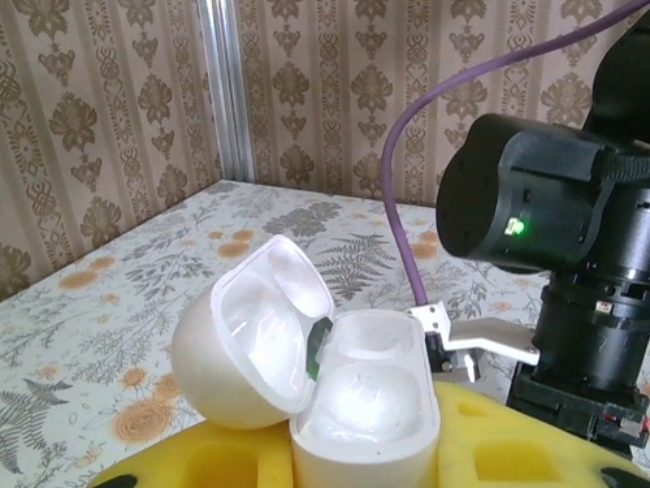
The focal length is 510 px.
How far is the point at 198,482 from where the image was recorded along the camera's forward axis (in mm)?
71

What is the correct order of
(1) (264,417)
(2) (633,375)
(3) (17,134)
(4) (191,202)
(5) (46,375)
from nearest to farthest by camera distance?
(1) (264,417), (2) (633,375), (5) (46,375), (3) (17,134), (4) (191,202)

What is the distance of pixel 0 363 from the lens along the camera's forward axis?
1.582ft

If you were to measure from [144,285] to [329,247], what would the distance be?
223 millimetres

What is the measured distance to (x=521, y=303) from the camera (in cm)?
51.6

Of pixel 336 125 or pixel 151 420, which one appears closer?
pixel 151 420

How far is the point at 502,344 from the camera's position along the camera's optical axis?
27.6cm

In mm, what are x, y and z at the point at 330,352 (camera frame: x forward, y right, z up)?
(84, 1, -18)

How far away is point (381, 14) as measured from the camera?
28.01 inches

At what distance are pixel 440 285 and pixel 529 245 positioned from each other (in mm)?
337

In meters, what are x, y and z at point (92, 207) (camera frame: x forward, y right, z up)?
(0.688, -0.307, 0.049)

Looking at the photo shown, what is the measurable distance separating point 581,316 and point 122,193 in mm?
642

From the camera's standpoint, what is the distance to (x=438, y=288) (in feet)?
1.810

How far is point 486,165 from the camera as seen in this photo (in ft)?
0.738

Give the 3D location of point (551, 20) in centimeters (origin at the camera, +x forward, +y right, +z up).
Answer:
(62.0, 29.1, 28.7)

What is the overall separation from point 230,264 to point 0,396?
0.855ft

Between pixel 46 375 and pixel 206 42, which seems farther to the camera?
pixel 206 42

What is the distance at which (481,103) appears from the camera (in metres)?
0.701

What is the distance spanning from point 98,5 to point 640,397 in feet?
2.306

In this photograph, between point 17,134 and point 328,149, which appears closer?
point 17,134

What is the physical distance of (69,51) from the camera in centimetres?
61.9

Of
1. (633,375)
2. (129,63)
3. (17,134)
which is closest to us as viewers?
(633,375)

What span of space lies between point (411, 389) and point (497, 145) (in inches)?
6.78
